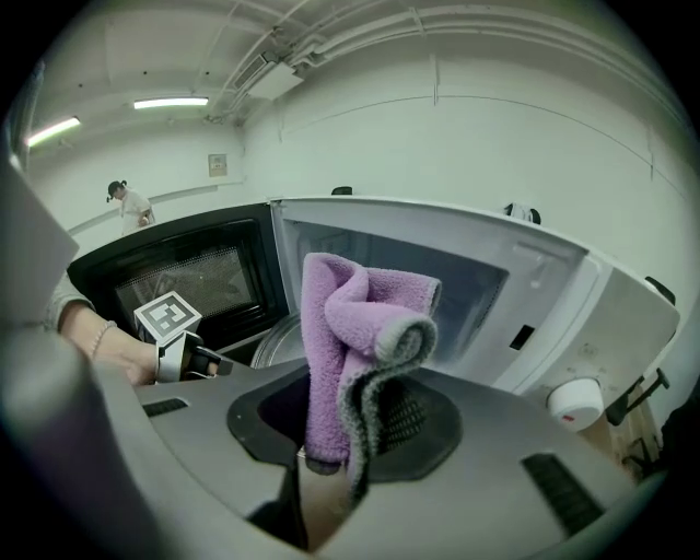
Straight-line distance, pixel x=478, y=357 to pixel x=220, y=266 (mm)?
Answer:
346 mm
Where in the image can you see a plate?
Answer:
x=279, y=340
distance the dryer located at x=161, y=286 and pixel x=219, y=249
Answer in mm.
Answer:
I can't spot any dryer.
